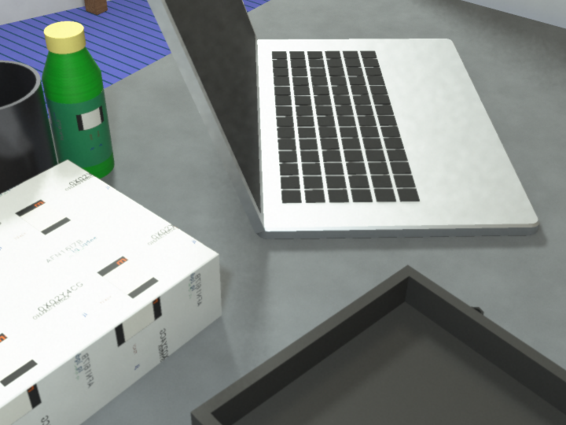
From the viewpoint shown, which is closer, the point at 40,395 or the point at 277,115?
the point at 40,395

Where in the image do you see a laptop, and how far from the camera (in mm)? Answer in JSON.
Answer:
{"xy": [339, 125], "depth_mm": 703}

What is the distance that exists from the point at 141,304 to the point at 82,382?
5.6 centimetres

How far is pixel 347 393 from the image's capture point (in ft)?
1.56

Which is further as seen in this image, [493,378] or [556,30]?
[556,30]

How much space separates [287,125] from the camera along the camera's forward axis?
0.70 m

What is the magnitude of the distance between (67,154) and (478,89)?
415 millimetres

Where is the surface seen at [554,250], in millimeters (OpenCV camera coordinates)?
(209, 29, 590)

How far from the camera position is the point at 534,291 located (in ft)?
1.82

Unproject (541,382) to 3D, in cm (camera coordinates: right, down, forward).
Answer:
(15.8, 10.4, 47.1)

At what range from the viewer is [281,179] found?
63.5cm

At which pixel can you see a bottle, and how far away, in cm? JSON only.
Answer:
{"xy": [76, 101], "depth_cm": 60.2}

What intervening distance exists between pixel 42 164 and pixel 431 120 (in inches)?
13.78

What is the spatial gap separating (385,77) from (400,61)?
4.0 centimetres

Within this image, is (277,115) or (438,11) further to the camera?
(438,11)

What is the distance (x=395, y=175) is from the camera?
2.114 feet

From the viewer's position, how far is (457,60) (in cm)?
80.9

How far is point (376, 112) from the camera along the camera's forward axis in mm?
723

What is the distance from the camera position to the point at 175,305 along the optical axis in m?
0.48
